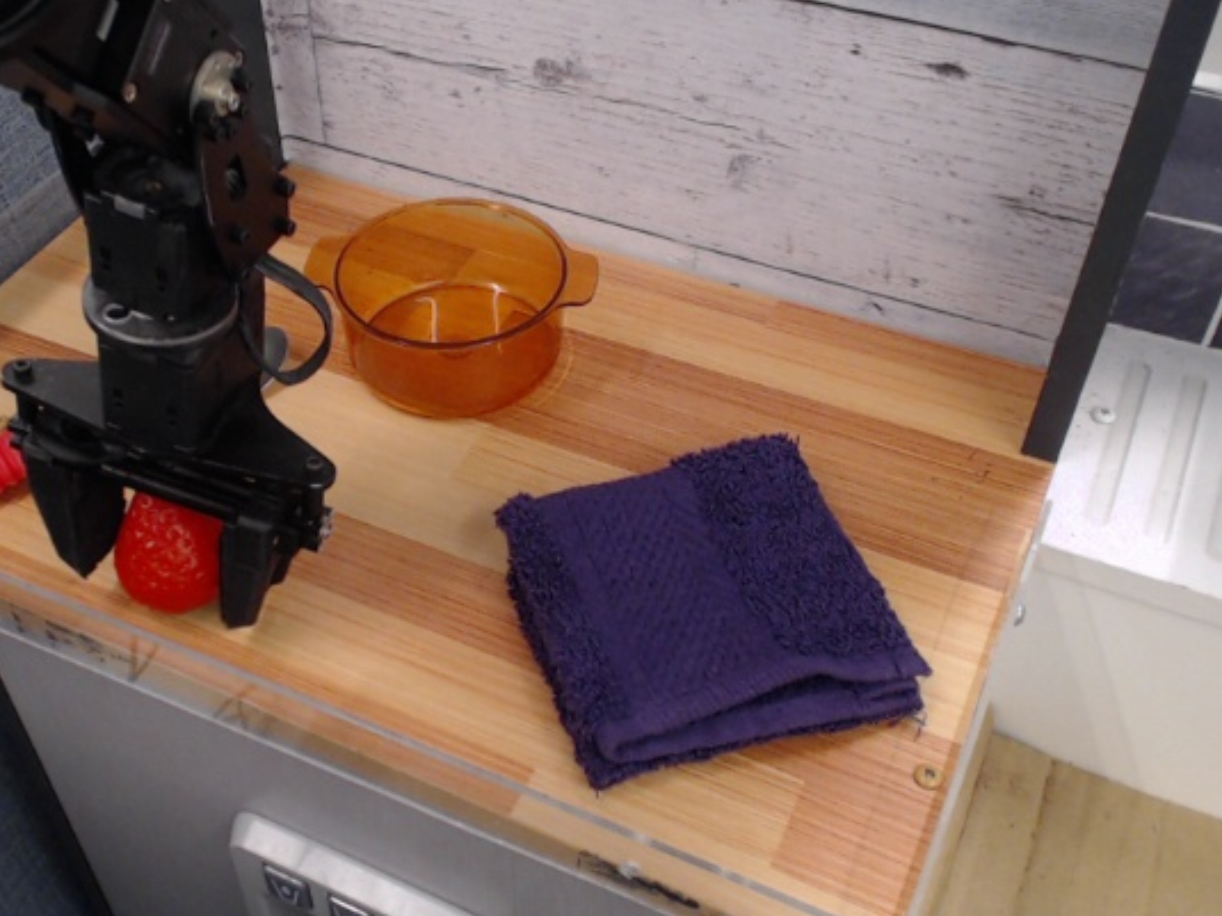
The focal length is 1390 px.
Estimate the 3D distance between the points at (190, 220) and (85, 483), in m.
0.11
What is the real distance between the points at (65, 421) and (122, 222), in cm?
8.8
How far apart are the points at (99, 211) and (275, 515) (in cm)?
9.9
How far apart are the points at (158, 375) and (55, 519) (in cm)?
7.6
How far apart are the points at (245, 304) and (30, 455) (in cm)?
7.9
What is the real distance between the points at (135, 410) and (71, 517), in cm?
5.4
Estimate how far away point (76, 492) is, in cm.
41.2
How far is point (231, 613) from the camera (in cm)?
41.9
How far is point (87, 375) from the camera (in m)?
0.41
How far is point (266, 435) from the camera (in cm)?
39.7
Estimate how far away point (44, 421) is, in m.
0.40
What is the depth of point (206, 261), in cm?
35.2
